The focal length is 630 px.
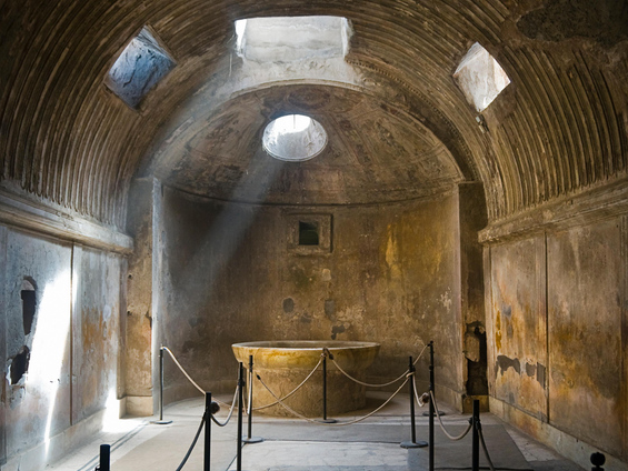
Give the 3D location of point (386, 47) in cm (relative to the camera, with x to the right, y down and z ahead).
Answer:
(119, -309, 1049)

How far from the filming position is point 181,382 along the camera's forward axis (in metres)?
13.0

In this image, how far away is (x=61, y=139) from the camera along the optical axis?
847 centimetres

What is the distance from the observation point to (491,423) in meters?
10.2

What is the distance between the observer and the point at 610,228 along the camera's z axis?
282 inches

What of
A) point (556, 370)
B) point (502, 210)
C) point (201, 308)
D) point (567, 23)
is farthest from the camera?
point (201, 308)

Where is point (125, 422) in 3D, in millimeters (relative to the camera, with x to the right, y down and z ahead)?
(-3172, 3145, 10574)

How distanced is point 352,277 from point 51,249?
7891 millimetres

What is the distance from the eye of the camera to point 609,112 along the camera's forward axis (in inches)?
275

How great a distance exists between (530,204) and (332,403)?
4842mm

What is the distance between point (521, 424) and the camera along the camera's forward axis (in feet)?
31.9

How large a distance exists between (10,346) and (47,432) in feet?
4.93

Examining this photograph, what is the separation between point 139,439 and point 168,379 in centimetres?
314

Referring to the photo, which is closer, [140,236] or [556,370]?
[556,370]

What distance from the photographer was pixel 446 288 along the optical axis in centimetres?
1289

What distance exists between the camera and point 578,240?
26.1 feet

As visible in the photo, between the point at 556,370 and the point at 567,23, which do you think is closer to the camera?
the point at 567,23

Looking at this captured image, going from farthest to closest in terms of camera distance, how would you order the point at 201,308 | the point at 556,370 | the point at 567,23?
the point at 201,308 → the point at 556,370 → the point at 567,23

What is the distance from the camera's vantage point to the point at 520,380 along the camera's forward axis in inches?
388

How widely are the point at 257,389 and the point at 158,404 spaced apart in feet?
5.89

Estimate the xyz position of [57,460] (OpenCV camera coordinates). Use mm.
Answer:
(-3310, 2903, 8109)

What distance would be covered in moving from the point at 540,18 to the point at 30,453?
7.71m

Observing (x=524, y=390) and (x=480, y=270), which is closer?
(x=524, y=390)
